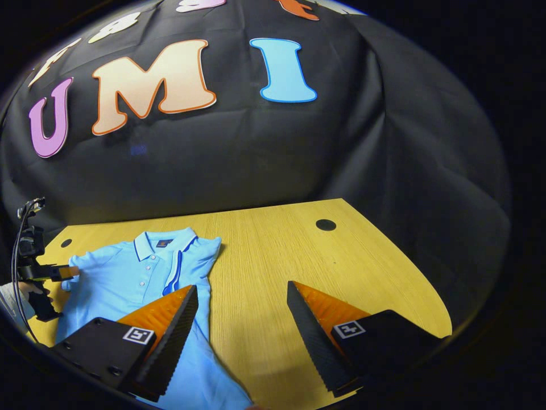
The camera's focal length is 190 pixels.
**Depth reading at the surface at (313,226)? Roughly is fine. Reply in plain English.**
The depth is 0.45 meters.

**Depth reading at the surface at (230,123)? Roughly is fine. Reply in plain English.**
The depth is 0.40 meters.

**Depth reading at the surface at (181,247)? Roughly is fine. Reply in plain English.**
The depth is 0.36 meters.

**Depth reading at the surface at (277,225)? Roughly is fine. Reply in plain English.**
The depth is 0.46 meters.

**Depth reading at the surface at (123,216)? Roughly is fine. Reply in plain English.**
The depth is 0.43 meters.

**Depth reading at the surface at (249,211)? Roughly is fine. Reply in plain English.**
The depth is 0.53 meters.

